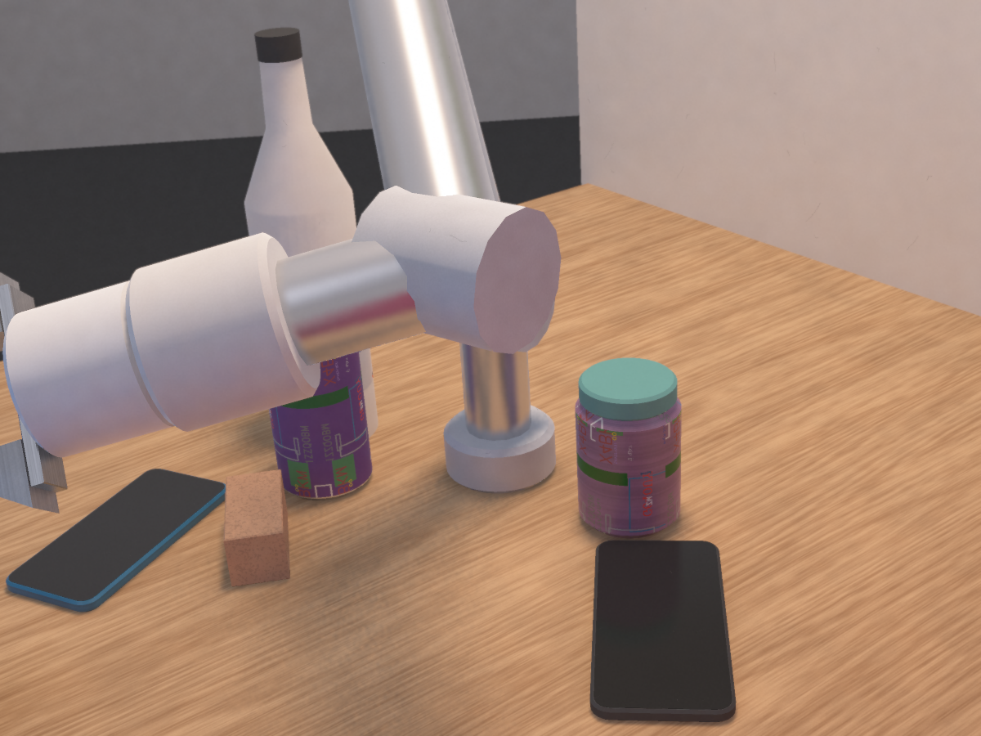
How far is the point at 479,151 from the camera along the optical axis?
551mm

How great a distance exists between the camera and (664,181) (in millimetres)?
1369

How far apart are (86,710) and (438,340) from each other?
0.493m

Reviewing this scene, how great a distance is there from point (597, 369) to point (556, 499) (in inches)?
4.21

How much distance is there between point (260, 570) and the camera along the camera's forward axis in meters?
0.802

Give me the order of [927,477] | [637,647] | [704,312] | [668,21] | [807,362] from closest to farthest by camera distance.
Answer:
[637,647] < [927,477] < [807,362] < [704,312] < [668,21]

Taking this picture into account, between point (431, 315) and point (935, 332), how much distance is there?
0.688 metres

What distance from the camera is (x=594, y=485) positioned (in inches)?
32.03

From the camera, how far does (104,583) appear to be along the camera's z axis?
0.802 meters

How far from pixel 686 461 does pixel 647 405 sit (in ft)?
0.464

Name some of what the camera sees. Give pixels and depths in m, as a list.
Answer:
- jar [629,447]: 0.790 m
- box [256,528]: 0.798 m

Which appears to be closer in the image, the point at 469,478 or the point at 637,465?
the point at 637,465

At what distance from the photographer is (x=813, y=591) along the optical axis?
2.510 ft

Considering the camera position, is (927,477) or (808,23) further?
(808,23)

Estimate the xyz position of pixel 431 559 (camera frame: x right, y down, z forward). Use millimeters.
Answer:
(-38, 123, 819)

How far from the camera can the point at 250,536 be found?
79.1 centimetres

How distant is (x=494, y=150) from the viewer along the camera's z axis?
3.778m

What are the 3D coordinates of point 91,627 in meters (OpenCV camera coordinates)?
(-0.242, 0.157, 0.776)
